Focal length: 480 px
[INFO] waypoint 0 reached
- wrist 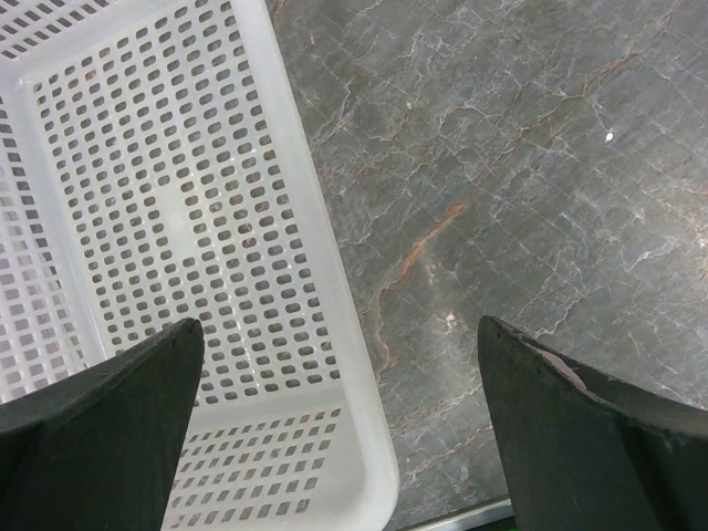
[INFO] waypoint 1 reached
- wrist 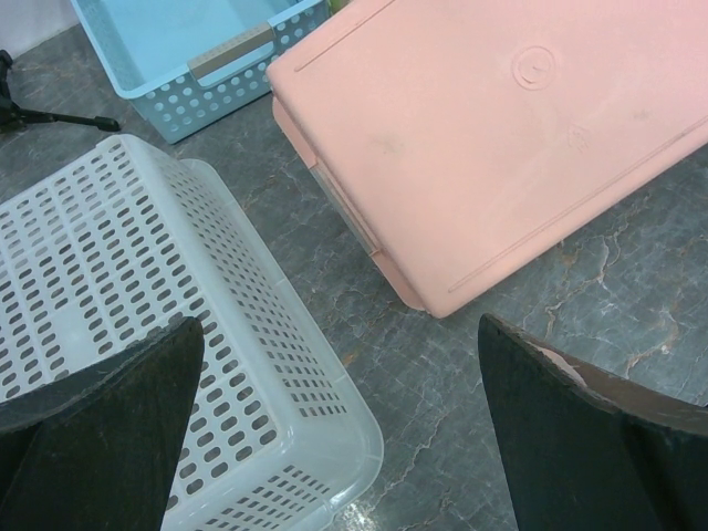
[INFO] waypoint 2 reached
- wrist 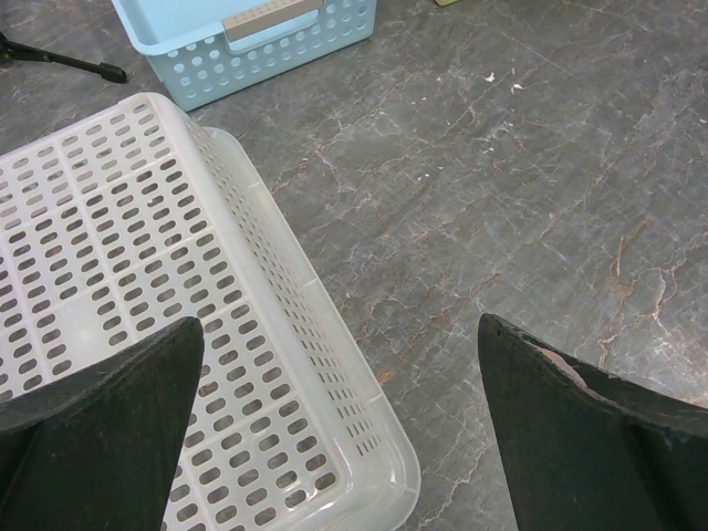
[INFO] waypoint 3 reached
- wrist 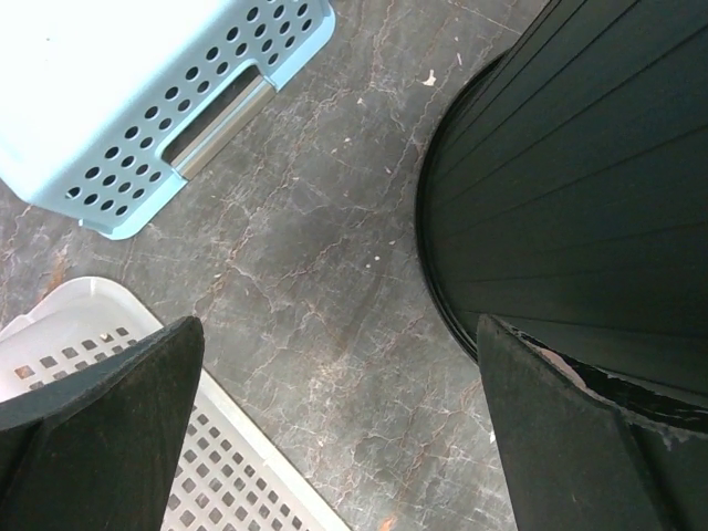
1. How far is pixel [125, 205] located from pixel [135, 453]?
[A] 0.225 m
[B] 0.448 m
[A] 0.225 m
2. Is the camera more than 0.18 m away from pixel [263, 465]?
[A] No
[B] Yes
[B] Yes
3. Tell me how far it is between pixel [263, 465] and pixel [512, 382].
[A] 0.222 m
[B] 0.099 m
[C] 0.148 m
[A] 0.222 m
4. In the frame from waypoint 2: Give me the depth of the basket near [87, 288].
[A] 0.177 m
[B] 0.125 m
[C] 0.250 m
[C] 0.250 m
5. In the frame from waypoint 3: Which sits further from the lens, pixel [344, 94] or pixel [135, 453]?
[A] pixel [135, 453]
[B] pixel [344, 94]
[B] pixel [344, 94]
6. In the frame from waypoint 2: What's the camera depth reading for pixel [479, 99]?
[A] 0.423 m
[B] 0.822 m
[A] 0.423 m
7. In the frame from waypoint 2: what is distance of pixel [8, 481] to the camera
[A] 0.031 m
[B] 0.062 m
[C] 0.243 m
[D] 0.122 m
[B] 0.062 m
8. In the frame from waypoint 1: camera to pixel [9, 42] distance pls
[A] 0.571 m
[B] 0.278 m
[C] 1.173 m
[A] 0.571 m
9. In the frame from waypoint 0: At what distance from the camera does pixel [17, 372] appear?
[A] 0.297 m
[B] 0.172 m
[A] 0.297 m
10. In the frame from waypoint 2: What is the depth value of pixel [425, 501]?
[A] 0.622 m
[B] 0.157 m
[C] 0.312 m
[C] 0.312 m
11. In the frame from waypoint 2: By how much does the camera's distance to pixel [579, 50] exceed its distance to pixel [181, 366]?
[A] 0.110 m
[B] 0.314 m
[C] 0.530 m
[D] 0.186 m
[B] 0.314 m
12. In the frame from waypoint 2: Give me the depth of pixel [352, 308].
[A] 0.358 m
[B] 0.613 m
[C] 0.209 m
[A] 0.358 m
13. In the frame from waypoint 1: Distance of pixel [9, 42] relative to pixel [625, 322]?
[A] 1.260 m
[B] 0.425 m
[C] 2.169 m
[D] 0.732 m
[D] 0.732 m
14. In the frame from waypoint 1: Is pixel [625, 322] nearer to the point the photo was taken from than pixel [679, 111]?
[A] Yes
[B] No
[B] No
